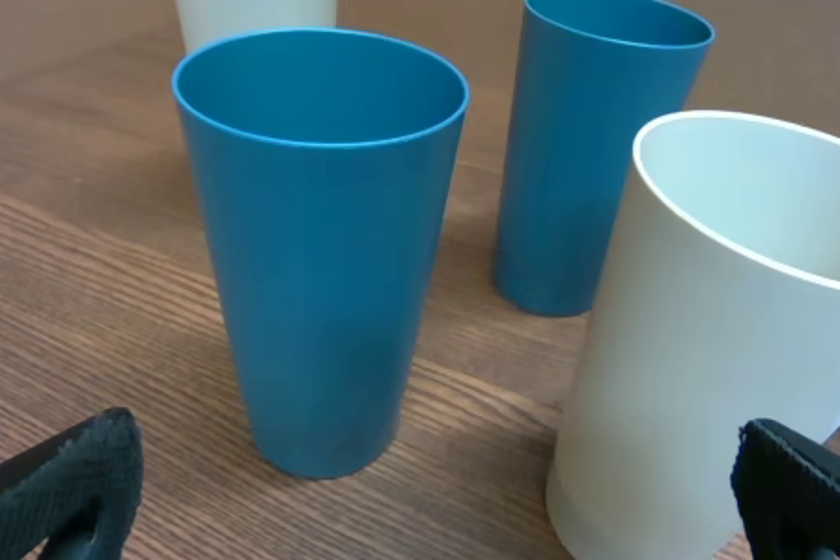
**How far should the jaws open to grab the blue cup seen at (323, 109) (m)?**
Best guess: 0.074 metres.

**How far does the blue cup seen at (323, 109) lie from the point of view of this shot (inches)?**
I'd say 9.3 inches.

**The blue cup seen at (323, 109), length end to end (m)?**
Roughly 0.167 metres.

